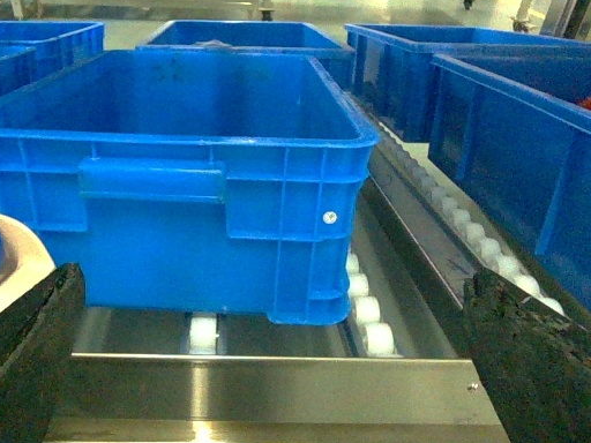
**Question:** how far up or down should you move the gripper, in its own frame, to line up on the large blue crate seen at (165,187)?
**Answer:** 0.094 meters down

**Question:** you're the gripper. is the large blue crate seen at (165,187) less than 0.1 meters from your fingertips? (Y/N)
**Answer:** N

